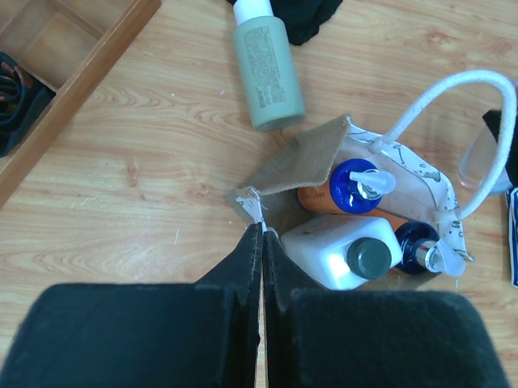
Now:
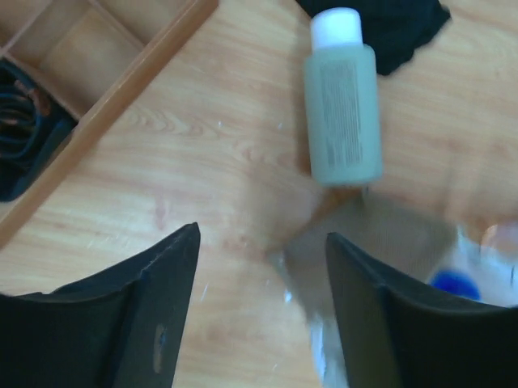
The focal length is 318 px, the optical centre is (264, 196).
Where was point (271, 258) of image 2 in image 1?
[230, 200]
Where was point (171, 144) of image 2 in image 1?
[135, 114]
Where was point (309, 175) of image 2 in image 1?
[250, 126]
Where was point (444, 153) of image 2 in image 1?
[357, 102]
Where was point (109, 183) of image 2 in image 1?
[85, 152]
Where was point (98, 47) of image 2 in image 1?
[66, 42]
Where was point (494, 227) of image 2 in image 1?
hidden
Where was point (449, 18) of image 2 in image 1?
[343, 1]
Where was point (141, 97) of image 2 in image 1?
[105, 79]
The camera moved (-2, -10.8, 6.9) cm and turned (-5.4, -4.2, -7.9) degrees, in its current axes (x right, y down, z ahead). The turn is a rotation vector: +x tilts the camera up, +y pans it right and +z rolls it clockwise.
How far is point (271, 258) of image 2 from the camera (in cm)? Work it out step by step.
In image 1: (230, 200)
Lens distortion: small
Without the rotation = (230, 200) rotated by (5.4, 4.2, 7.9) degrees = (255, 167)
Disparity in y = 167 − 258 = -91 px
Pixels from centre = 167 − 196 = -29 px
Depth = (focal length × move down − pixels from centre × move ahead) / disparity = (318 × (-10.8) − (-29) × 6.9) / (-91) = (-3434.4 − (-200.1)) / (-91) = -3234.3 / (-91) = 35.5 cm
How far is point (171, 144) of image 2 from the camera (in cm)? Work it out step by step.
In image 1: (135, 114)
Lens distortion: small
Without the rotation = (135, 114) rotated by (5.4, 4.2, 7.9) degrees = (172, 68)
Disparity in y = 68 − 144 = -76 px
Pixels from centre = 68 − 196 = -128 px
Depth = (focal length × move down − pixels from centre × move ahead) / disparity = (318 × (-10.8) − (-128) × 6.9) / (-76) = (-3434.4 − (-883.2)) / (-76) = -2551.2 / (-76) = 33.6 cm
